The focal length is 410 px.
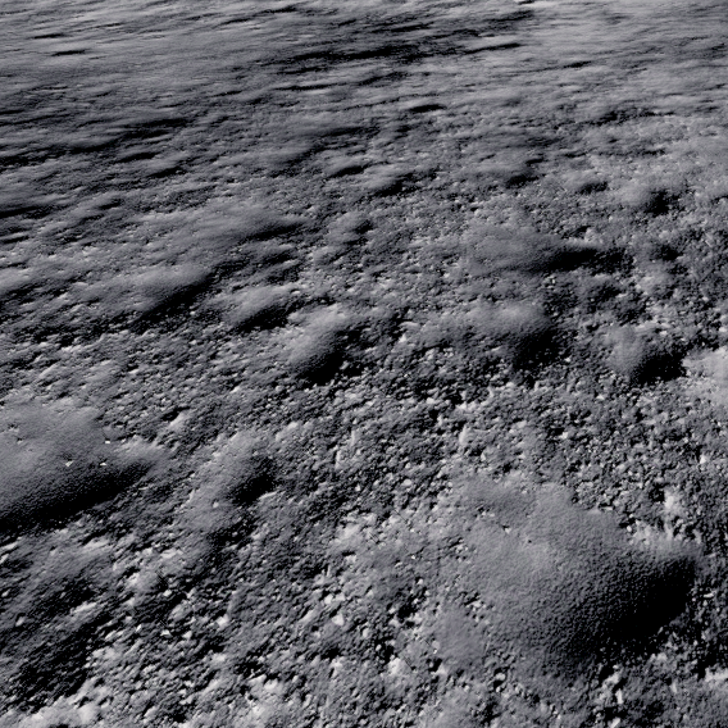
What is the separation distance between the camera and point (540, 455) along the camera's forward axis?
11.0 ft

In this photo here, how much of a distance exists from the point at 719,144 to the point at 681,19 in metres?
12.7

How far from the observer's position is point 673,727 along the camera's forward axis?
2172 millimetres

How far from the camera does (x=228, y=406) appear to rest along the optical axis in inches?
150

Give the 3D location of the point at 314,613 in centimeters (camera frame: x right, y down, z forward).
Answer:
(-32, 163, 263)

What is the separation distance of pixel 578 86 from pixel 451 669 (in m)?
12.9

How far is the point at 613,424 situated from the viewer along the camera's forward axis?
11.6ft

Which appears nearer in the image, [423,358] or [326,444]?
[326,444]

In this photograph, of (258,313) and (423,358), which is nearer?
(423,358)

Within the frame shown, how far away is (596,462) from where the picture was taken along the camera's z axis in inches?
130

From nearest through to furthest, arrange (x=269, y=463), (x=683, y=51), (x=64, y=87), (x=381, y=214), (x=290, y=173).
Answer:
(x=269, y=463) < (x=381, y=214) < (x=290, y=173) < (x=64, y=87) < (x=683, y=51)

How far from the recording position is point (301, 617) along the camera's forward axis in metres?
2.62

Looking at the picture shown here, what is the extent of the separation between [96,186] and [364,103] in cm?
628

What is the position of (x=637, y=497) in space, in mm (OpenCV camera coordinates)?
(2122, 1040, 3082)

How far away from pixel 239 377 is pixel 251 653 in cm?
234

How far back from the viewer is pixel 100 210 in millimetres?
6616

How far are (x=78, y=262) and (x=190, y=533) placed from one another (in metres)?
4.42

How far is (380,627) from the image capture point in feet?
8.40

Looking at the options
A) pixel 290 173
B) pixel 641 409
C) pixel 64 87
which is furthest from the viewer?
pixel 64 87

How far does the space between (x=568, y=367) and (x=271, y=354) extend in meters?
3.02

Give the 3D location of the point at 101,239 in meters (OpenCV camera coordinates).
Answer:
(-3.71, -1.76, 6.00)

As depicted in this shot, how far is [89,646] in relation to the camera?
2.55m
